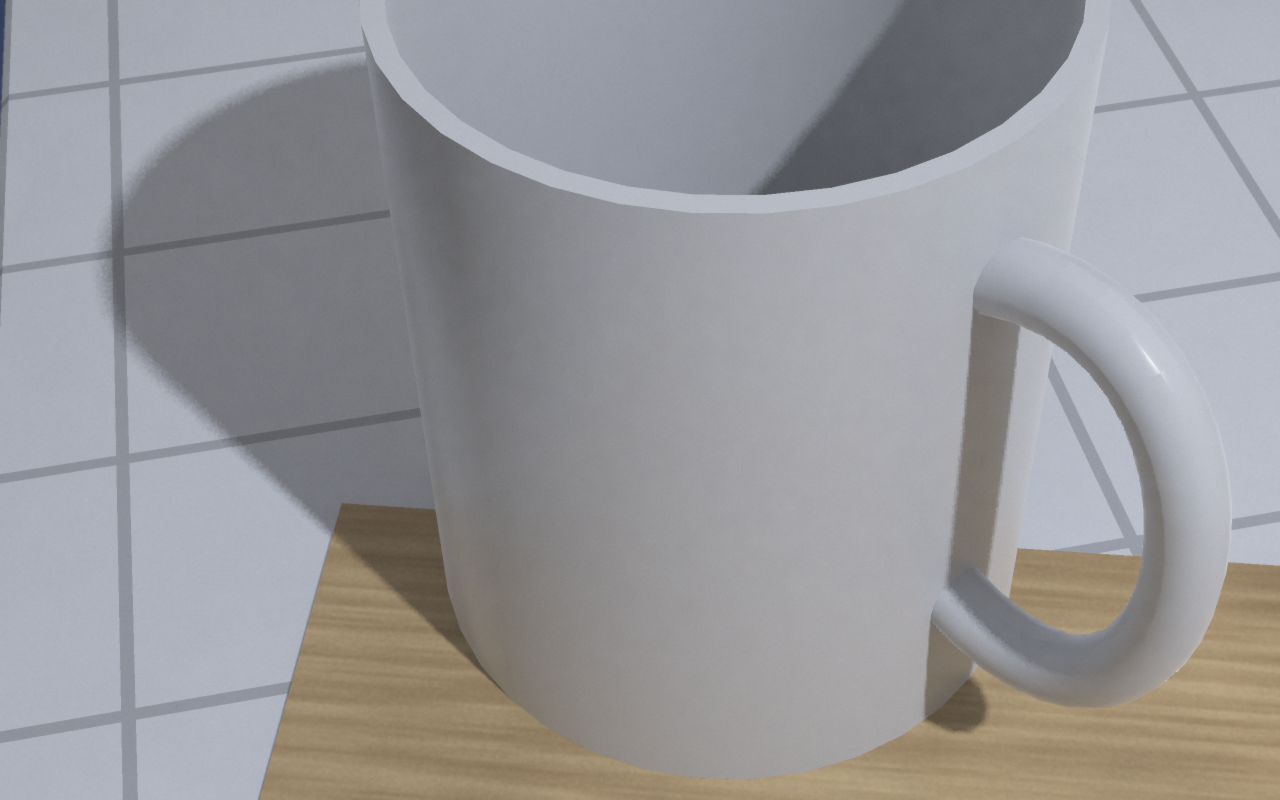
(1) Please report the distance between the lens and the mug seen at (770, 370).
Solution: 23.1 cm
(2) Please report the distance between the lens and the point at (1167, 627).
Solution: 24.1 cm
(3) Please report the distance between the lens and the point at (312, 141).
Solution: 39.9 cm
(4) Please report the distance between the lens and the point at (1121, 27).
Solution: 41.8 cm
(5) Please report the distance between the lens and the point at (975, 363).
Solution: 24.5 cm
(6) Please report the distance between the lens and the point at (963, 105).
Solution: 29.2 cm
